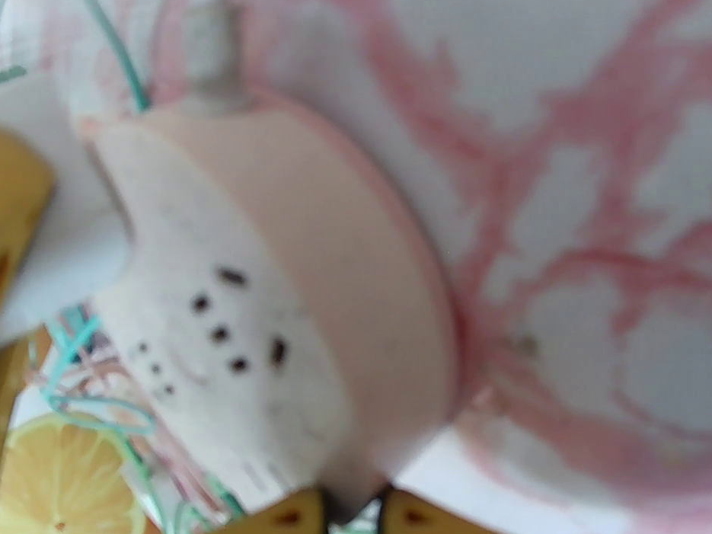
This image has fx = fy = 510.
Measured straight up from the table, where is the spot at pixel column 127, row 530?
5.5 centimetres
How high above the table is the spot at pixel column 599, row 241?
0.0 centimetres
